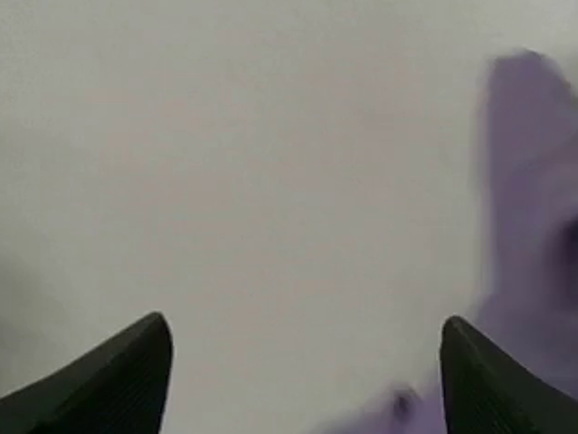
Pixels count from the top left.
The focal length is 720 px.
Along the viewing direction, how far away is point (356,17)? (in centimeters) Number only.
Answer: 34.8
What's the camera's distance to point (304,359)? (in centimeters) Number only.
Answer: 39.9
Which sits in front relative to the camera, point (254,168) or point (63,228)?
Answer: point (254,168)
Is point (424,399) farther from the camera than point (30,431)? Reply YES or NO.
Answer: YES
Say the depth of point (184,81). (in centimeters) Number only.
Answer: 41.4
